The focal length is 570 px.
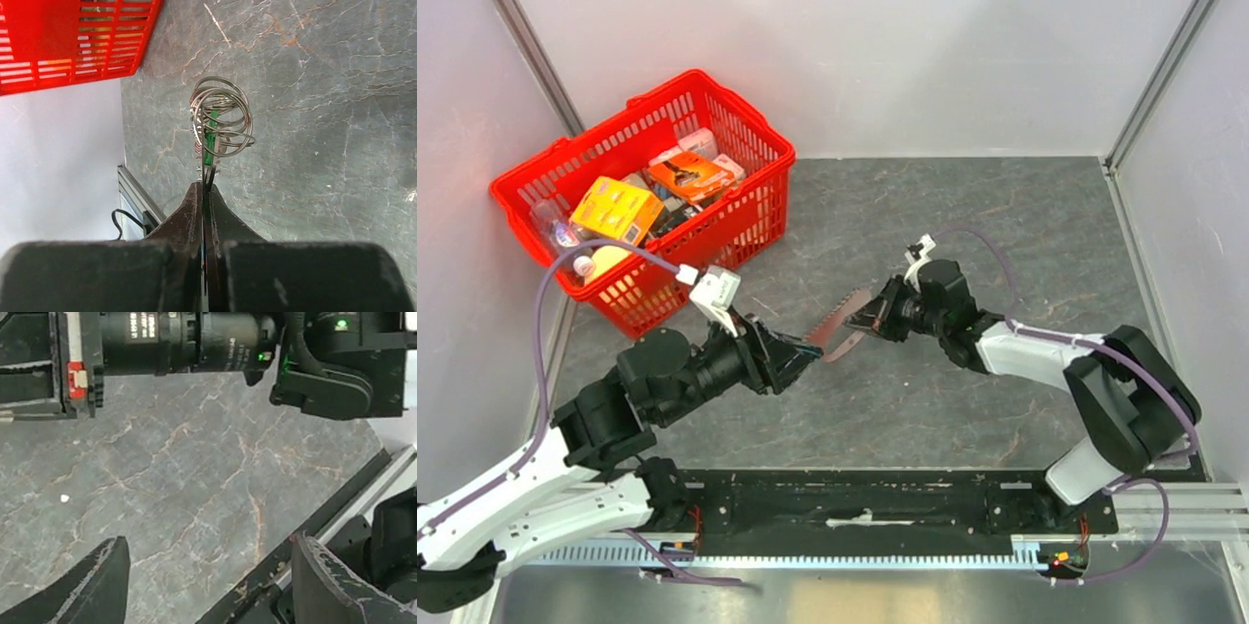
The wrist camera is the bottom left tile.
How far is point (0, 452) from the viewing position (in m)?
0.45

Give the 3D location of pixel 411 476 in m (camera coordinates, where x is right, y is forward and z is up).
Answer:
(0.286, 0.792, -0.011)

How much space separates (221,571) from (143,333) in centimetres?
27.7

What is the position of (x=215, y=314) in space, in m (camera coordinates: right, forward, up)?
(0.004, 0.322, 0.087)

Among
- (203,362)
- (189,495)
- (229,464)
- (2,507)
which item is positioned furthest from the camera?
(229,464)

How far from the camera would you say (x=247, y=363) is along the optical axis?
1.120 ft

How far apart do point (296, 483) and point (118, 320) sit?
37.4cm

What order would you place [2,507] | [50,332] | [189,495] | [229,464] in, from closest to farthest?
[50,332] < [2,507] < [189,495] < [229,464]

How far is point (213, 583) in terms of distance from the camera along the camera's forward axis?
0.52m

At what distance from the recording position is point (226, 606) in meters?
0.52

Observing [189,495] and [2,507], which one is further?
[189,495]

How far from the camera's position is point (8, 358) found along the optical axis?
0.32 m

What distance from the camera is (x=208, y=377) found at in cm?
62.6

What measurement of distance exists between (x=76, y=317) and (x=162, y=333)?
0.05 m

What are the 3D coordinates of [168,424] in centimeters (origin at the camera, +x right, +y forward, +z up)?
(-4.0, 56.3, 4.3)

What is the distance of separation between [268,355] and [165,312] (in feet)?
0.22

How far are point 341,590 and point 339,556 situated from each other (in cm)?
49.0

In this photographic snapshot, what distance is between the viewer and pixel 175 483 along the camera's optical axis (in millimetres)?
538

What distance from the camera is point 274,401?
343 mm

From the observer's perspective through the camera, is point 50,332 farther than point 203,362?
No

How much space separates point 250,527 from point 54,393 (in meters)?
0.31

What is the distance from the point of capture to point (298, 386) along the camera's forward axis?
32.5 cm

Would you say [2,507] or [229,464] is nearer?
[2,507]
